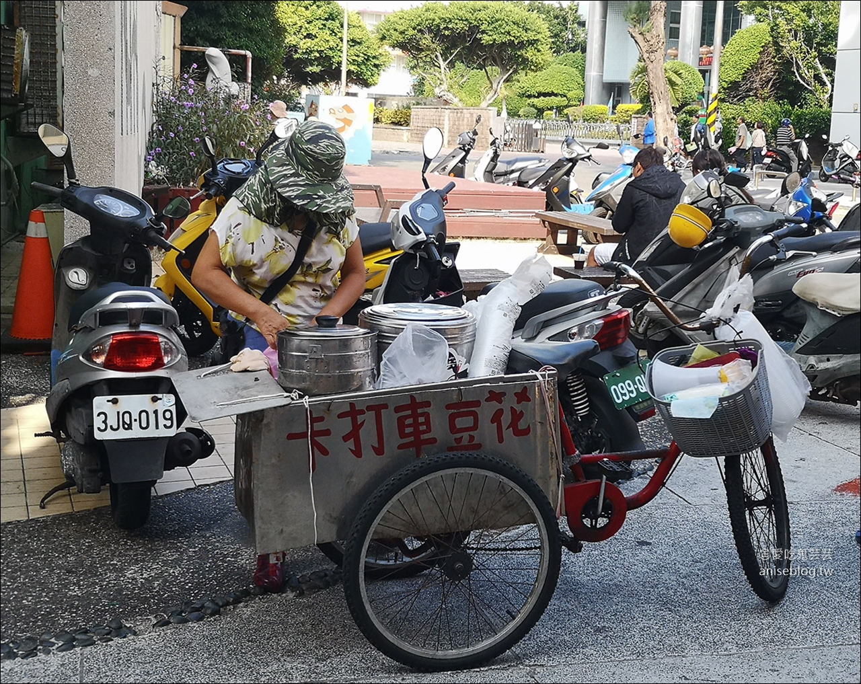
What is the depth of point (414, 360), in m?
3.04
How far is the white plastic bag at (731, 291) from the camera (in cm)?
352.0
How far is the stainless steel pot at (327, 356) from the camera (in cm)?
284.4
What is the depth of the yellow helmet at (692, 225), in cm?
625.0
